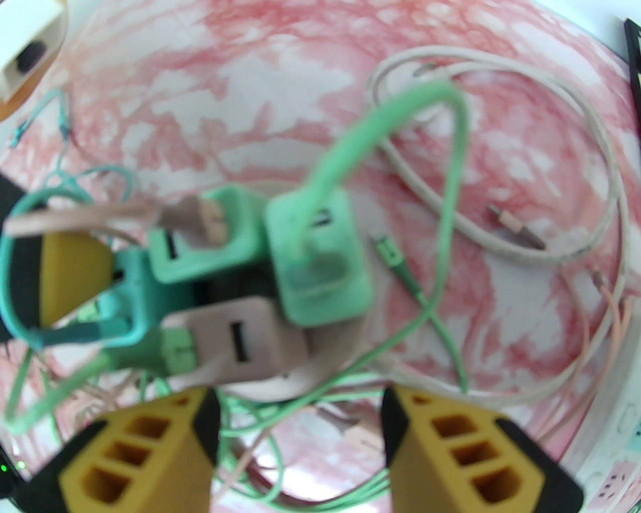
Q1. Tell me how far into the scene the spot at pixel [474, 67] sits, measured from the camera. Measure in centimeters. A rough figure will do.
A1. The spot at pixel [474, 67] sits about 17 centimeters away.

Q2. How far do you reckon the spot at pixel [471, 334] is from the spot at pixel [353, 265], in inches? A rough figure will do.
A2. Looks like 4 inches.

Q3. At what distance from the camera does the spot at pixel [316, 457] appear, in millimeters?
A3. It's roughly 149 millimeters from the lens.

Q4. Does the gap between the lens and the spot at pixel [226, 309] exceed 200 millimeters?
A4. no

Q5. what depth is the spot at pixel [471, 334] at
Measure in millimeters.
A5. 144 millimeters or so.

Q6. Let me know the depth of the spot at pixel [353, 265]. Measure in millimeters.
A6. Estimated at 96 millimeters.

